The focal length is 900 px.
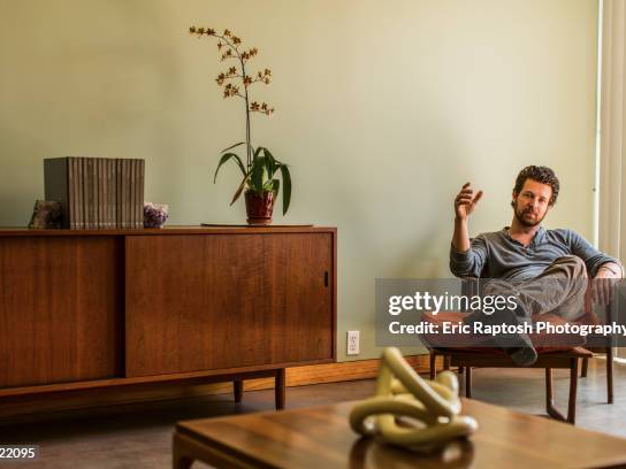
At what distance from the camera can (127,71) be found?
11.9 feet

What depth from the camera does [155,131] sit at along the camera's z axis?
12.2 ft

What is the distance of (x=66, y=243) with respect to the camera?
9.99ft

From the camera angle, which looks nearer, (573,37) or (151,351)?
(151,351)

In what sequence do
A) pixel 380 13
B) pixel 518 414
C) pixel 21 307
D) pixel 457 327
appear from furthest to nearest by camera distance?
1. pixel 380 13
2. pixel 457 327
3. pixel 21 307
4. pixel 518 414

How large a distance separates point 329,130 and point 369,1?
655 millimetres

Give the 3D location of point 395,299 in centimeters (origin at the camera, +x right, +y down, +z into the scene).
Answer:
(40, 32, 440)

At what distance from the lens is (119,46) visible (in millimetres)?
3606

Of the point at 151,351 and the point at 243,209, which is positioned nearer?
the point at 151,351

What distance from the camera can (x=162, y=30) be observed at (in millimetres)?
3710

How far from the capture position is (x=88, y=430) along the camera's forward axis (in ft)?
10.8

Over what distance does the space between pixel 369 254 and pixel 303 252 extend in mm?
843

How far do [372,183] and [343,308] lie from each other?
61cm

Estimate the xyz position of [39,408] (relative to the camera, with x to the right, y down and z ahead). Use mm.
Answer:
(-1054, 672, 3477)

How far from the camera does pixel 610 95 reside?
493 centimetres

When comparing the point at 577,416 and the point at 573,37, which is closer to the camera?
the point at 577,416

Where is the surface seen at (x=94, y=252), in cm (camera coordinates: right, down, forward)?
(-75, 6, 311)

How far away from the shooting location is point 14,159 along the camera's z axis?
3.41 m

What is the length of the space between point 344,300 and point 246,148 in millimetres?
870

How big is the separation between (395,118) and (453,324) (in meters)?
1.17

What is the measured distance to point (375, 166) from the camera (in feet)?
14.1

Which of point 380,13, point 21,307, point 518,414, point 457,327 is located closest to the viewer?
point 518,414

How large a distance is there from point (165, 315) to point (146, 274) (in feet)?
0.54
